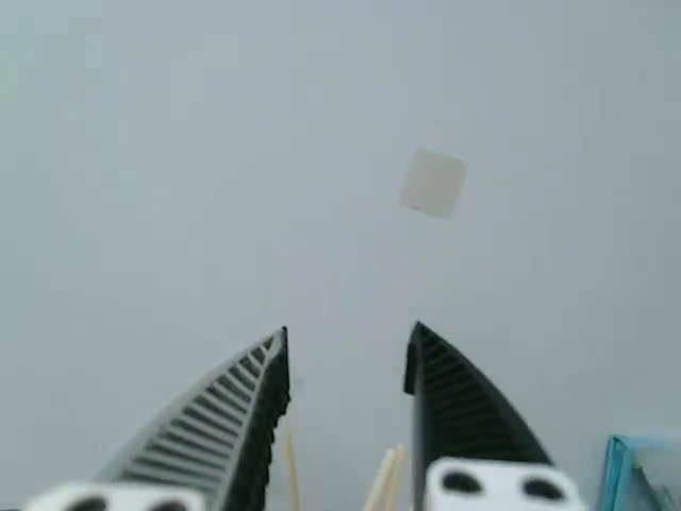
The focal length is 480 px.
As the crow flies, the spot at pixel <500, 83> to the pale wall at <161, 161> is 11 in.
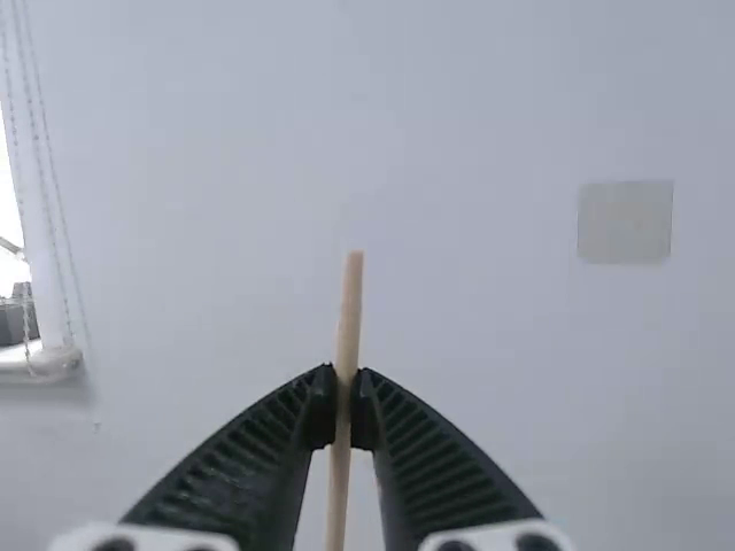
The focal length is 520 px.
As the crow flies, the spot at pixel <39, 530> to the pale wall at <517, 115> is 32 in.
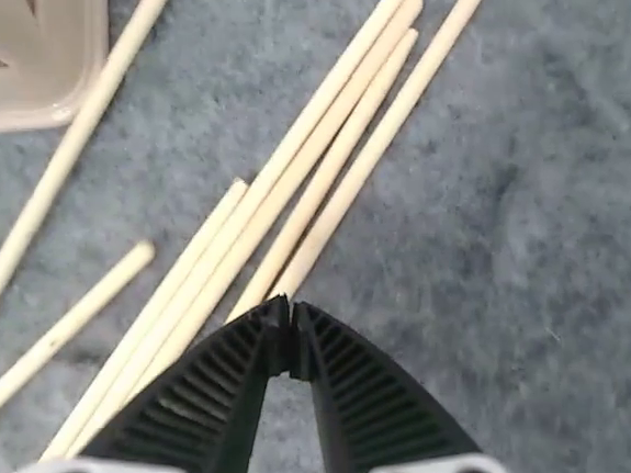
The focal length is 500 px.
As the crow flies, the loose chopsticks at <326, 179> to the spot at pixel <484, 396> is 3 in.
